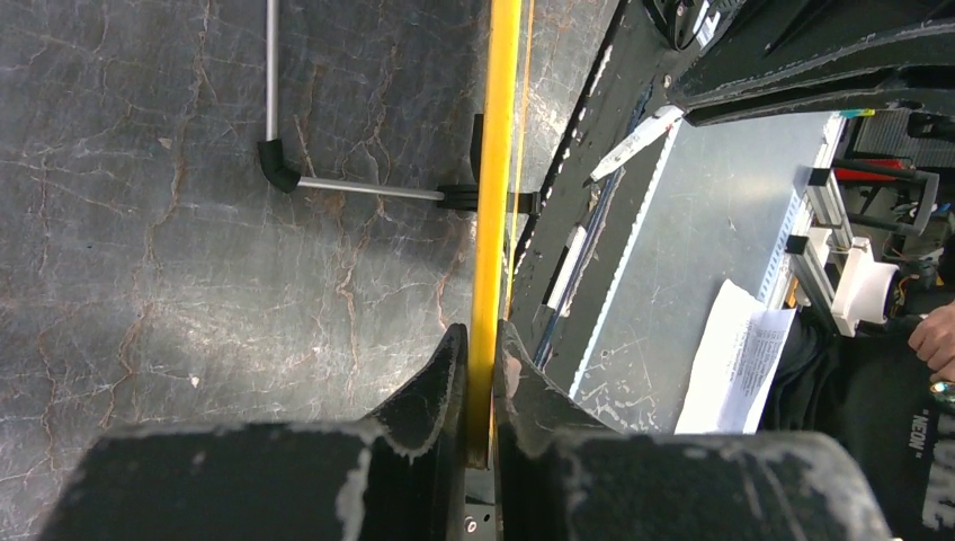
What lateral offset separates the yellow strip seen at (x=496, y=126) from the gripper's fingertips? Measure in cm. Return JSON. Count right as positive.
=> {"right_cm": 0.4}
